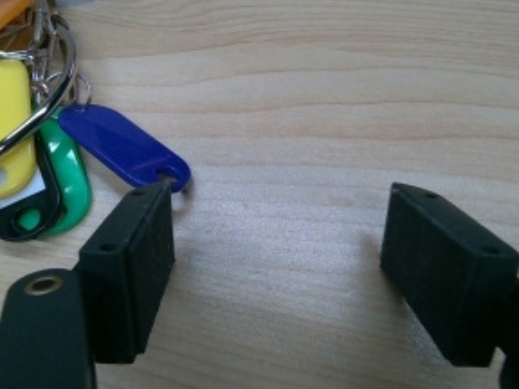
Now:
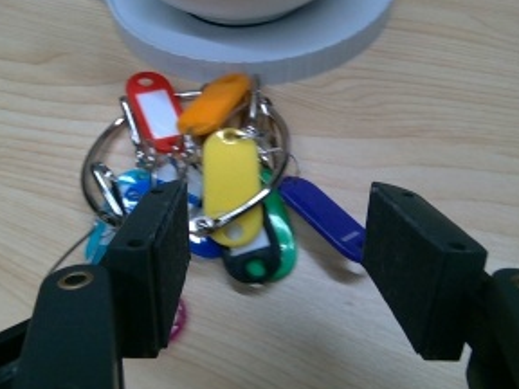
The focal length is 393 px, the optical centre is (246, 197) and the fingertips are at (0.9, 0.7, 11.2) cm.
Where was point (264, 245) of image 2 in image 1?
[39, 191]
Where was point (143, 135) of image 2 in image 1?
out of view
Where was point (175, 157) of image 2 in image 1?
out of view
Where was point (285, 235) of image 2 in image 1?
[71, 175]
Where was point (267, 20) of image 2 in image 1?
out of view
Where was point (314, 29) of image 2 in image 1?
out of view
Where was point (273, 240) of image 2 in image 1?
[50, 183]
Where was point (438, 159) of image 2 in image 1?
[270, 64]
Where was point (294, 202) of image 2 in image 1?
[81, 134]
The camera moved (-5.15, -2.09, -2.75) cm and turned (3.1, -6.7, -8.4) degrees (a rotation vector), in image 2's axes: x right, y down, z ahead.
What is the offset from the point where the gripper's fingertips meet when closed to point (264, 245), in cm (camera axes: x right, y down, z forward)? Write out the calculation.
Same point in image 1: (39, 191)
Lens distortion: small
Corrected for the turn = (39, 191) rotated by (-3.1, 6.7, 8.4) degrees = (96, 187)
Disparity in x = 96 - 264 = -168 px
Pixels from centre = 96 - 246 = -150 px
Depth = (focal length * move right - pixels from centre * move ahead) / disparity = (393 * (-5.15) - (-150) * (-2.75)) / (-168) = (-2023.95 - 412.5) / (-168) = -2436.45 / (-168) = 14.5 cm
Right of the camera = (x - centre x) * depth / focal length = (264 - 246) * 14.5 / 393 = 0.7 cm
Down from the camera = (y - centre y) * depth / focal length = (245 - 197) * 14.5 / 393 = 1.8 cm
Offset = (right, down, depth) - fingertips = (0.7, 1.8, 14.5) - (0.9, 0.7, 11.2) = (-0.2, 1.1, 3.3) cm
Between the fingers? no
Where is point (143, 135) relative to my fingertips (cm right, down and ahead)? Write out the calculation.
Same point in image 1: out of view, so can't triangulate
Depth by eye: about 17.6 cm
Right of the camera = (x - centre x) * depth / focal length = (143 - 246) * 17.6 / 393 = -4.6 cm
Down from the camera = (y - centre y) * depth / focal length = (135 - 197) * 17.6 / 393 = -2.8 cm
Offset = (right, down, depth) - fingertips = (-4.6, -2.8, 17.6) - (0.9, 0.7, 11.2) = (-5.5, -3.5, 6.4) cm
Between the fingers? no
